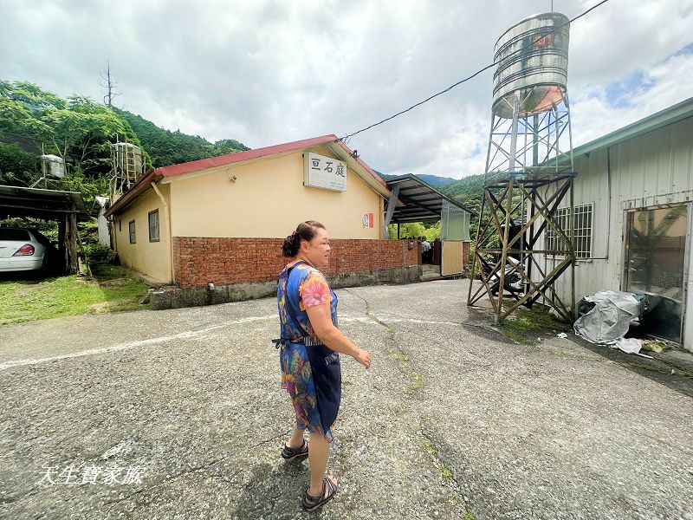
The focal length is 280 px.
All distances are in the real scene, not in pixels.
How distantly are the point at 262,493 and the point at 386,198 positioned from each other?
11.1 m

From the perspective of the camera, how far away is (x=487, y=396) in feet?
8.99

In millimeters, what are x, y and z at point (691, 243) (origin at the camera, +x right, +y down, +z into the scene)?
(4730, -231, 3818)

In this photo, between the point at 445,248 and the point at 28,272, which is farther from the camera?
the point at 445,248

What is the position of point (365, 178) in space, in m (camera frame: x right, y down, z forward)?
(0.72, -3.15, 10.82)

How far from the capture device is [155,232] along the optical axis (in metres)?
7.62

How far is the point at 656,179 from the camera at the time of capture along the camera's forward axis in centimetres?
431

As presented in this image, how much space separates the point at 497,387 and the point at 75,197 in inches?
427

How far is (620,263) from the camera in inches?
193

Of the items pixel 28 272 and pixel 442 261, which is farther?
pixel 442 261

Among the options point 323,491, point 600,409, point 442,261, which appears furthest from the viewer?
point 442,261

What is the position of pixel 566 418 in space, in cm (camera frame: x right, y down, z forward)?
(191, 137, 242)

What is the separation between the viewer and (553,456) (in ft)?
6.44

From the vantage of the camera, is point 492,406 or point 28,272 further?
point 28,272

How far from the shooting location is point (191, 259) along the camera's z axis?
239 inches

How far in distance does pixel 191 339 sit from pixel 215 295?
8.14 feet

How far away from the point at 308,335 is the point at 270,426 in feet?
3.83

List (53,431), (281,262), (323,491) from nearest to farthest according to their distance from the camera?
(323,491) → (53,431) → (281,262)

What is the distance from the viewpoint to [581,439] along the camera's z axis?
2.15 m

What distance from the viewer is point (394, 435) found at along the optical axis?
2141 mm

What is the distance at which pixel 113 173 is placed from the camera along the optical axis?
20.7 m

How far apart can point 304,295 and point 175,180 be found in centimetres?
679

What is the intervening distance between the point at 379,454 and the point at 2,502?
216 cm
